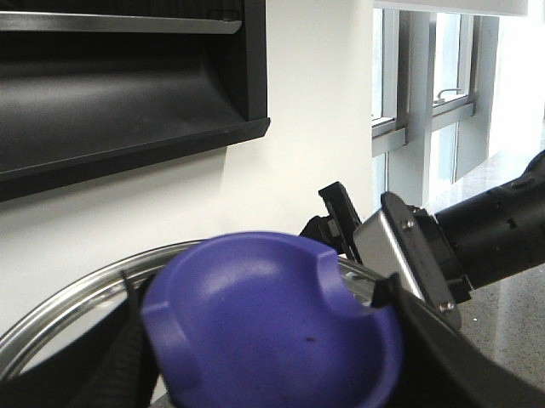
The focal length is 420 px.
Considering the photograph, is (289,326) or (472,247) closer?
(289,326)

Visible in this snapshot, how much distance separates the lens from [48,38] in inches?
14.03

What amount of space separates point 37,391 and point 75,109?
350 millimetres

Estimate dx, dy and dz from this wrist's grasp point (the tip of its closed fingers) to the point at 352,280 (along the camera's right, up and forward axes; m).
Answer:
(0.037, -0.010, 0.076)

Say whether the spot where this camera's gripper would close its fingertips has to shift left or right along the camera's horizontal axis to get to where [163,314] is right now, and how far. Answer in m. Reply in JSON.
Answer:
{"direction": "left", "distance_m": 0.022}

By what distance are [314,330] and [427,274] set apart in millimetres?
154

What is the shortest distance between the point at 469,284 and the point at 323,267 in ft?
0.697

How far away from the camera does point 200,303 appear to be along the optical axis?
0.318 ft

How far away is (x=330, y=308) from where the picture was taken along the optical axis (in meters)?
0.098

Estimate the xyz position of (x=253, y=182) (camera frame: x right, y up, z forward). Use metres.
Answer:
(-0.028, 0.007, 0.597)

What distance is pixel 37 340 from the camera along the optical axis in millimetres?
164

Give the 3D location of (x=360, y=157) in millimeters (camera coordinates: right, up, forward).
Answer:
(171, 57, 820)

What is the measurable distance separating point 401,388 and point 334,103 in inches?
25.88

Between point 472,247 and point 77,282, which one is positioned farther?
point 472,247

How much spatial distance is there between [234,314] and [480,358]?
0.167 feet

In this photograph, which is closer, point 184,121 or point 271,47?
point 184,121

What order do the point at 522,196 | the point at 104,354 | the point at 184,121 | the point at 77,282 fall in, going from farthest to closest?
the point at 184,121 > the point at 522,196 > the point at 77,282 > the point at 104,354

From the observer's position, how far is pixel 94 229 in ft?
1.414

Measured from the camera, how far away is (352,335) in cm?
9.4

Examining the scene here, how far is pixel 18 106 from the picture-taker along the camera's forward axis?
1.106ft

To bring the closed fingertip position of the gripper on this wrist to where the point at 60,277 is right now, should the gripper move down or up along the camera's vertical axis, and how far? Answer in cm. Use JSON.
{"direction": "down", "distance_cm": 5.5}

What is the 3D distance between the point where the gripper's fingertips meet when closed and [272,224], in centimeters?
52.8

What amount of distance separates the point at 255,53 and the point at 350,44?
0.306m

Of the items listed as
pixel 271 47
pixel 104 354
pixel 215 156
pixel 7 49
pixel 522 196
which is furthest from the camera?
pixel 271 47

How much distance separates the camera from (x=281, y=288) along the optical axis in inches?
4.07

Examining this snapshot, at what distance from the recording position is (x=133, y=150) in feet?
1.240

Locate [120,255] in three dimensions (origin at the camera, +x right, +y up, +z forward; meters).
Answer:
(-0.165, -0.074, 0.457)
